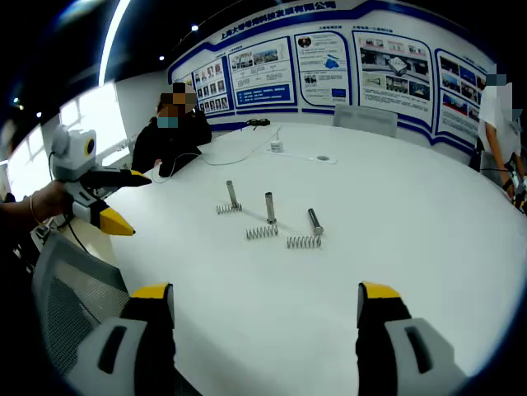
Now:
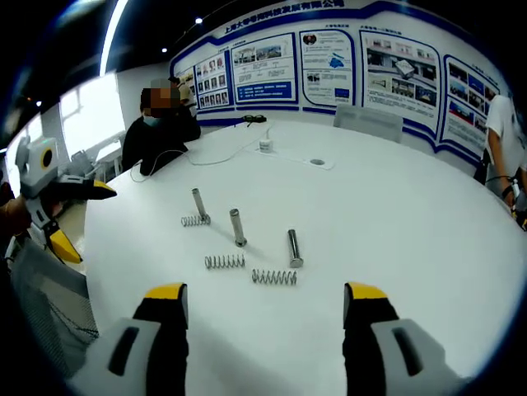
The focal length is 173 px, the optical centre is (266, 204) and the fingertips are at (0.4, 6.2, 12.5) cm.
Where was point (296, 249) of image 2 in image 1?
[316, 222]
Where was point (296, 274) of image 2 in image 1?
[320, 238]
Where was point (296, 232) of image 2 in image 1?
[314, 211]
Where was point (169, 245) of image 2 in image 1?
[207, 229]
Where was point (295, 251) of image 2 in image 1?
[315, 223]
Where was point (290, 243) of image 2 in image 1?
[311, 218]
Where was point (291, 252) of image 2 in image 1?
[313, 224]
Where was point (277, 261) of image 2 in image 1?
[302, 231]
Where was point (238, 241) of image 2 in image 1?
[269, 219]
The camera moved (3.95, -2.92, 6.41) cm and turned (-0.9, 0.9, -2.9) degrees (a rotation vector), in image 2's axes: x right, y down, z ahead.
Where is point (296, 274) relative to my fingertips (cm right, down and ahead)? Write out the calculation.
Same point in image 1: (320, 238)
Lens distortion: too large to triangulate
Estimated depth ≈ 18.4 cm
Right of the camera ≈ 3.4 cm
Down from the camera ≈ 8.0 cm
From the fingertips = (right, down, depth) − fingertips = (3.4, 8.0, 18.4) − (0.4, 6.2, 12.5) = (3.0, 1.8, 5.9) cm
Would closing now pinch that exact spot? no
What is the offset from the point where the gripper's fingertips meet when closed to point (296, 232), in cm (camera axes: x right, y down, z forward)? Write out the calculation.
Same point in image 1: (314, 211)
Lens distortion: small
Corrected for the turn = (314, 211) rotated by (0.9, -0.9, 2.9) degrees = (311, 211)
Parallax in y = 211 − 232 = -21 px
Pixels from centre = 211 − 204 = 7 px
Depth = (focal length × move down − pixels from centre × move ahead) ÷ parallax = (173 × (-2.92) − 7 × 6.41) ÷ (-21) = (-505.16 − 44.87) ÷ (-21) = -550.03 ÷ (-21) = 26.2 cm
Right of the camera ≈ 4.6 cm
Down from the camera ≈ 4.5 cm
From the fingertips = (right, down, depth) − fingertips = (4.6, 4.5, 26.2) − (0.4, 6.2, 12.5) = (4.2, -1.7, 13.7) cm
Would closing now pinch that exact spot? no
